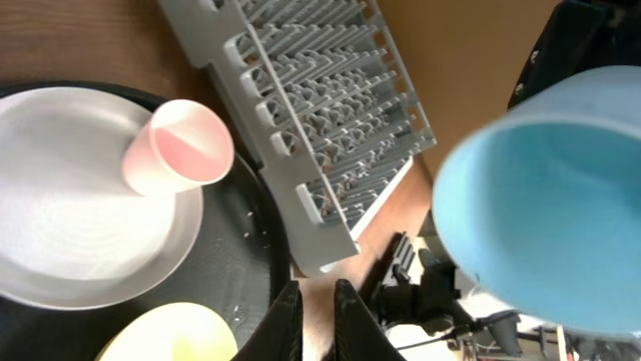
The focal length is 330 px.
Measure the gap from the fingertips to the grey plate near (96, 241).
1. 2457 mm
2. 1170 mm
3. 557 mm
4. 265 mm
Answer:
4
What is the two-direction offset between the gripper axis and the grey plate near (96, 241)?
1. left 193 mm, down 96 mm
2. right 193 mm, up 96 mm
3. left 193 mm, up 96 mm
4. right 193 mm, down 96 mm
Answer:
1
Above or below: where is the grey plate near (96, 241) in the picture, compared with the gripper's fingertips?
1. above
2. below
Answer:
1
